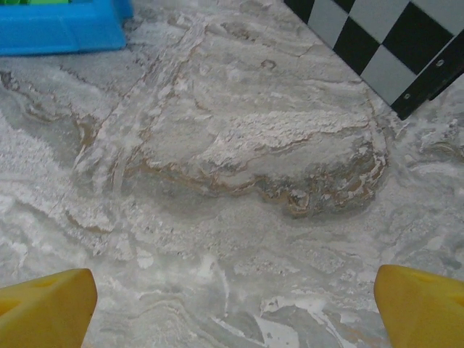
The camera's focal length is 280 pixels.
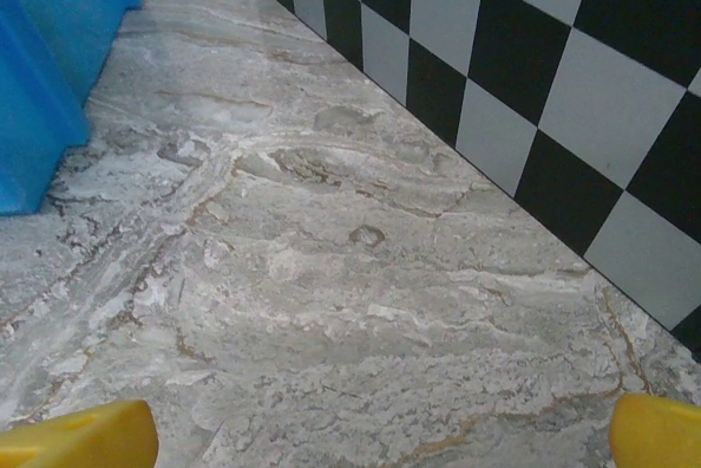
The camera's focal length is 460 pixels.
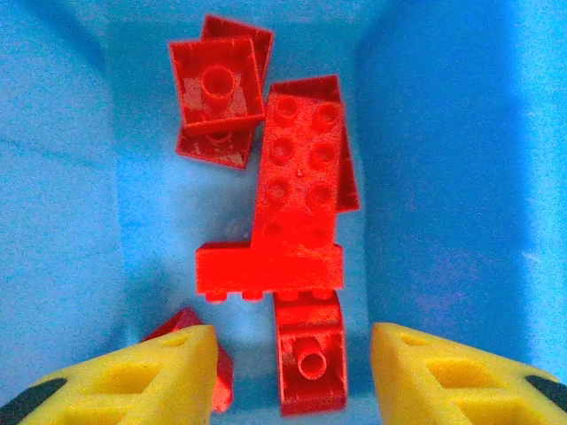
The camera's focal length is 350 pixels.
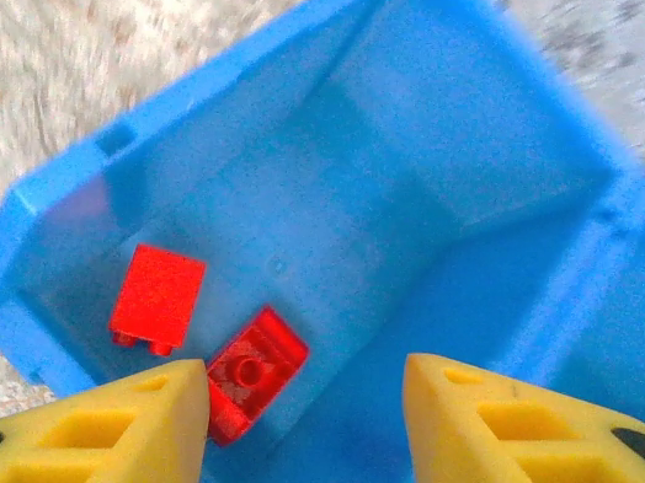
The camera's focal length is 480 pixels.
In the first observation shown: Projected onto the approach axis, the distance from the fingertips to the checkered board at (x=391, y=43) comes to eighteen centimetres.
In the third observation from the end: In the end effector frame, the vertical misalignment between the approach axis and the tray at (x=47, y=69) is six centimetres up.
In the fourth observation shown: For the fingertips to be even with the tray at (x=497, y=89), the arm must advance sixteen centimetres.
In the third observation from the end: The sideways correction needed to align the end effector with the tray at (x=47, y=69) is fourteen centimetres to the left.
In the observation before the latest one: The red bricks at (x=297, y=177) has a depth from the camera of fourteen centimetres.
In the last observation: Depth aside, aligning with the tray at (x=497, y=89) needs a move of nine centimetres to the right and two centimetres up.
